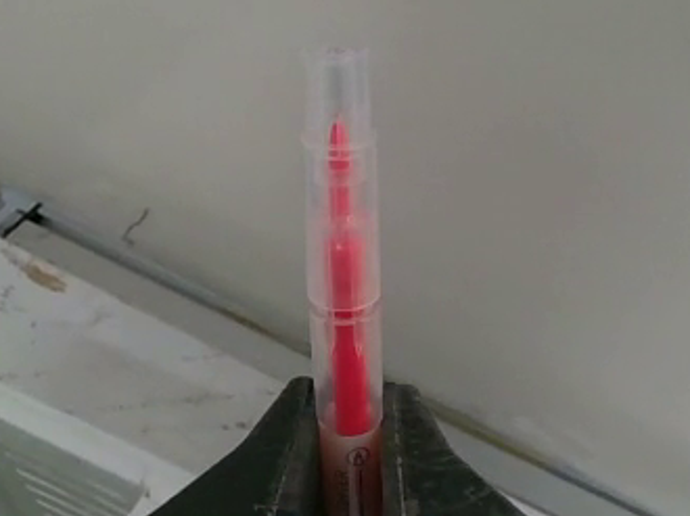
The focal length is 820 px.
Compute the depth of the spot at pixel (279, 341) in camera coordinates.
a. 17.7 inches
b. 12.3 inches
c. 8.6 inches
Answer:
a
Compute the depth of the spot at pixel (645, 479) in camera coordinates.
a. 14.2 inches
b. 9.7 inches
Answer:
a
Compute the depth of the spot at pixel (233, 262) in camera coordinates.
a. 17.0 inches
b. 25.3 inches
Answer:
a
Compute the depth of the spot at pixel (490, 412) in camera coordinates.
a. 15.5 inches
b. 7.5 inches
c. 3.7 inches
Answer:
a
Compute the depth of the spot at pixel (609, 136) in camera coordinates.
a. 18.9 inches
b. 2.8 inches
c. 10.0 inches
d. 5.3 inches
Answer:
c
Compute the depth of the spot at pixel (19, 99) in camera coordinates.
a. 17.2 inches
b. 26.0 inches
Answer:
a
